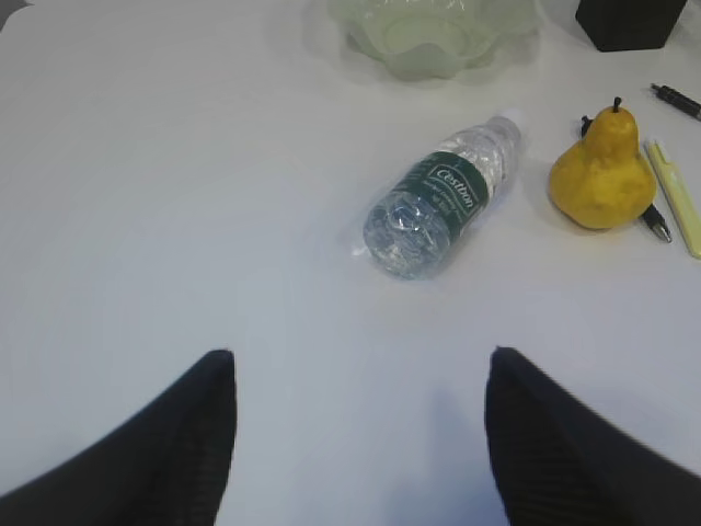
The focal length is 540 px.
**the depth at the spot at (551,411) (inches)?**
3.6in

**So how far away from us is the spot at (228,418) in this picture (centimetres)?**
11.2cm

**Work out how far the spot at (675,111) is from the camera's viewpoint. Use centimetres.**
51.8cm

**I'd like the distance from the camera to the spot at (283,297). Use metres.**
0.387m

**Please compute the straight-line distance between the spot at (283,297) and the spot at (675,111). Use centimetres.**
41.5cm

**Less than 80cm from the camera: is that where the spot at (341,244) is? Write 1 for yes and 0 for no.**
1

